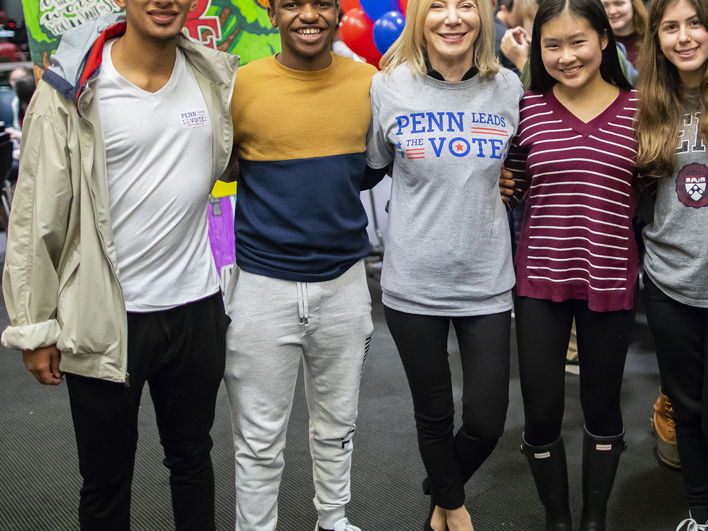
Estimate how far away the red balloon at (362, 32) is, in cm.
541.4
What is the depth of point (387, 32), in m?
5.11
